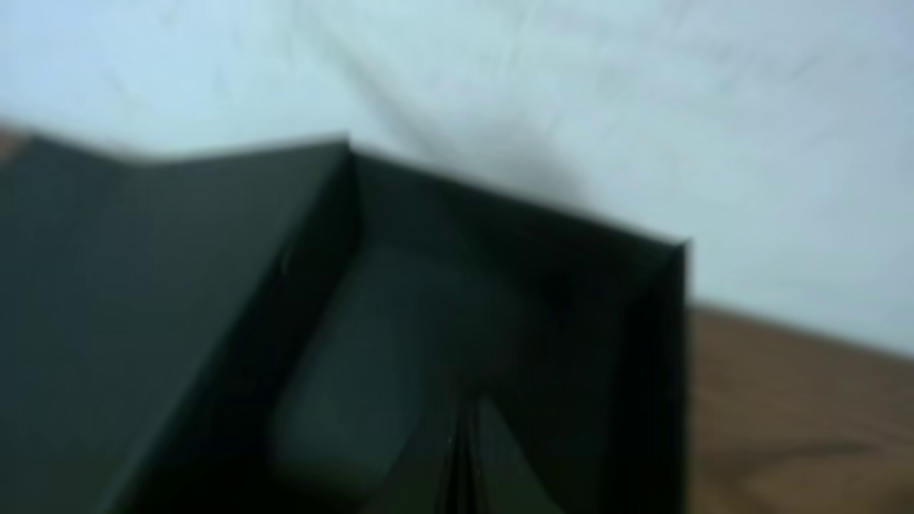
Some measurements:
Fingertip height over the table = 15.4 cm
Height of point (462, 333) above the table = 0.0 cm
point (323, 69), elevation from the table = 9.5 cm
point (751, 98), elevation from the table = 13.5 cm
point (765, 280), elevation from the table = 2.2 cm
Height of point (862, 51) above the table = 16.5 cm
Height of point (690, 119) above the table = 11.7 cm
